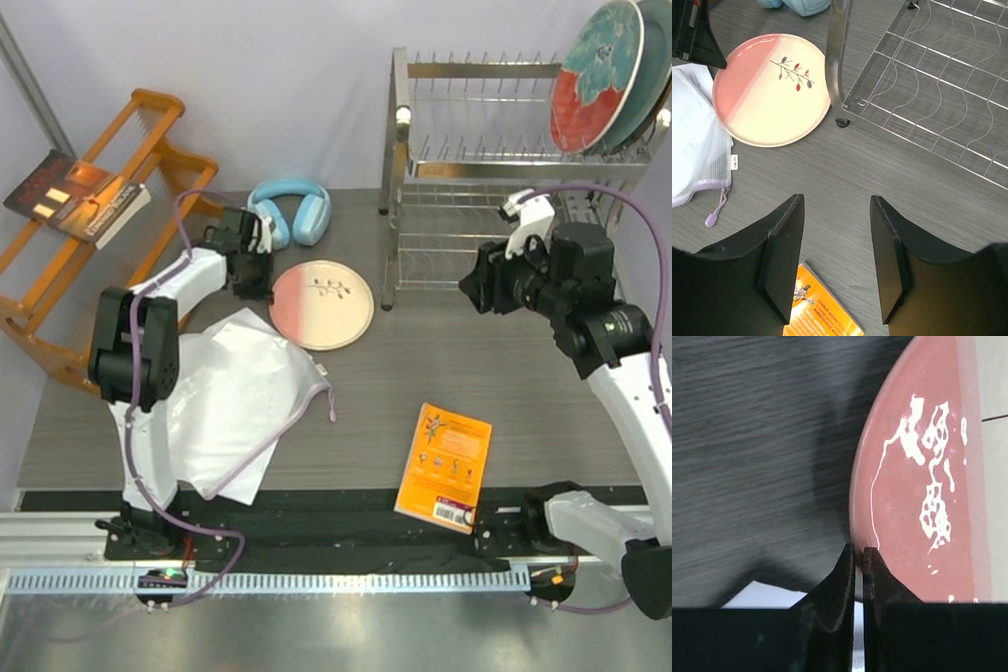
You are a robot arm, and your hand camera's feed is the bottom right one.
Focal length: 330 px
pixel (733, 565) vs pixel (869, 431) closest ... Pixel (869, 431).
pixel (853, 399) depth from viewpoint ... 5.9 inches.
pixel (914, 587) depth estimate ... 6.8 inches.
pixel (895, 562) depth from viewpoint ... 6.5 inches.
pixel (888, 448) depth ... 5.8 inches.
